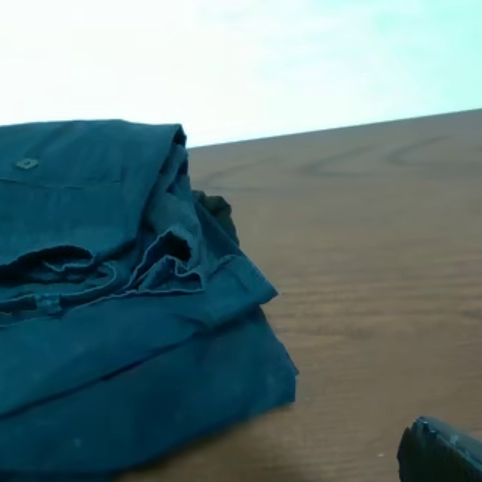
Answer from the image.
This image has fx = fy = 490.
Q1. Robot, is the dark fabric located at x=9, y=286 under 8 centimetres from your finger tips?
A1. No.

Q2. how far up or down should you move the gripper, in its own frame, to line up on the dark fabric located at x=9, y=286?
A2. Down: 4.3 centimetres.

